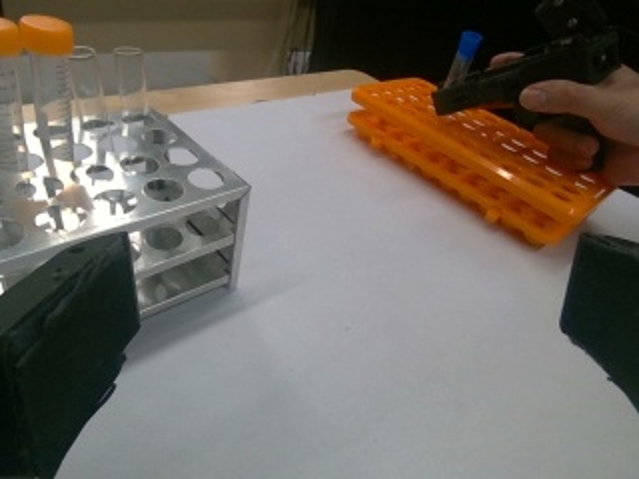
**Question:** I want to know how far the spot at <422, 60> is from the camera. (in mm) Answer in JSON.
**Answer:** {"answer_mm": 1338}

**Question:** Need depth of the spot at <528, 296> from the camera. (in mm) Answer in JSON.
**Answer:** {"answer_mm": 323}

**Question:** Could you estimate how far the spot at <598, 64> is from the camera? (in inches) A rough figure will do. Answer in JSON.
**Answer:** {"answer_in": 13}

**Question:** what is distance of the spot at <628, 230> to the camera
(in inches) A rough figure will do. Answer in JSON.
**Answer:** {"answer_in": 17}

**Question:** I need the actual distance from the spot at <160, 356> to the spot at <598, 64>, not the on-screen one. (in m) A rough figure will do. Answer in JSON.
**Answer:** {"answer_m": 0.36}

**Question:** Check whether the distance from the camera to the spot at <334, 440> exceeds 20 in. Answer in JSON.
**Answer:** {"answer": false}

